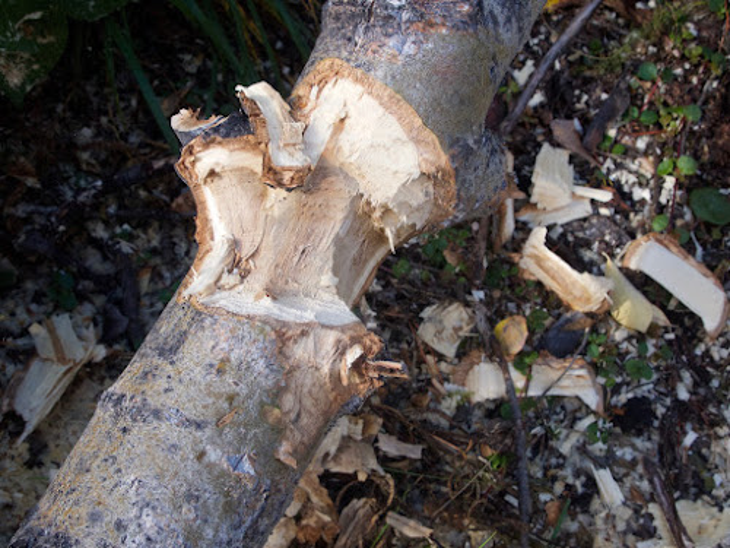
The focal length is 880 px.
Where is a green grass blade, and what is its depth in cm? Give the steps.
Position in the image: (142, 81)
Endpoints: (108, 18), (177, 152)
Size in the image = √((177 - 108)² + (152 - 18)²) = 151 px
Physical size ≈ 11.8 cm
Depth = focal length × physical size / size in the image = 880 × 11.8 / 151 = 68.8 cm
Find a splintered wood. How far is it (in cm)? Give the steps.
Position in the image: (311, 198)
Endpoints: (180, 297), (413, 113)
Size in the image = √((413 - 180)² + (297 - 113)²) = 297 px
Physical size ≈ 17.6 cm
Depth = focal length × physical size / size in the image = 880 × 17.6 / 297 = 52.1 cm
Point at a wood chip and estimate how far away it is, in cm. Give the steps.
Position in the image: (564, 276)
Endpoints: (524, 244), (606, 307)
Size in the image = √((606 - 524)² + (307 - 244)²) = 103 px
Physical size ≈ 8.3 cm
Depth = focal length × physical size / size in the image = 880 × 8.3 / 103 = 70.9 cm
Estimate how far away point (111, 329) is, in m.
0.68
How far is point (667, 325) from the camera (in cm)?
71.7
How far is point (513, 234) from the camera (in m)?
0.73
